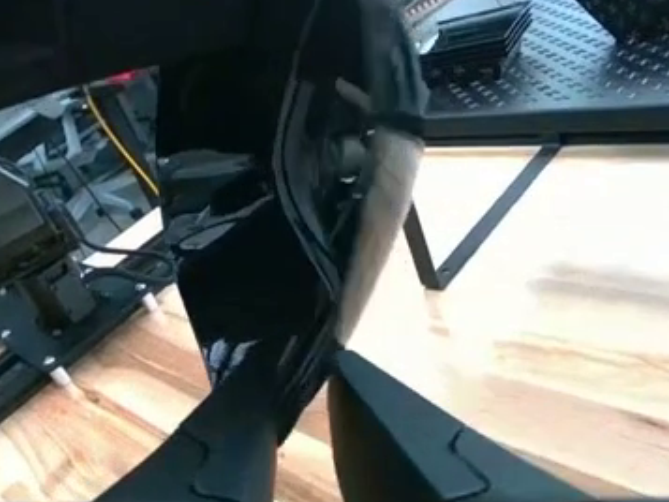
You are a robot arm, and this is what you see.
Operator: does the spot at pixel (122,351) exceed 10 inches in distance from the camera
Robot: yes
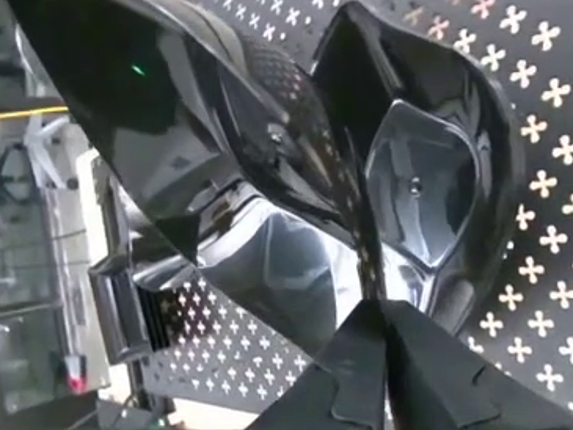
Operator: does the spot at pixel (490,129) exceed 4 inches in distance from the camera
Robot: yes
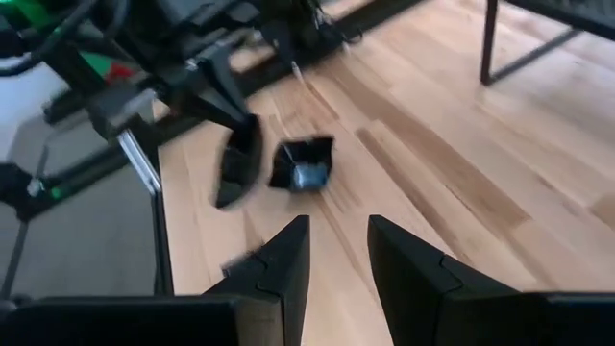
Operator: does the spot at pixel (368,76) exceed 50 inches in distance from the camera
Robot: no
